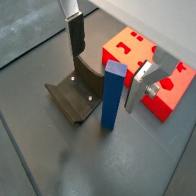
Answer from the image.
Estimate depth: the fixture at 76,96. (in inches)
about 13.4 inches

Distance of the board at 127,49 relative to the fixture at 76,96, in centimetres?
about 19.0 centimetres

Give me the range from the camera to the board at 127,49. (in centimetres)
about 37.7 centimetres

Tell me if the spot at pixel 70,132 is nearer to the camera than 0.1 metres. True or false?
false

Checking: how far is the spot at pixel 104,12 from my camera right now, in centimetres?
about 55.0 centimetres

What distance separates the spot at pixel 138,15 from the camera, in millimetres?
about 70 millimetres

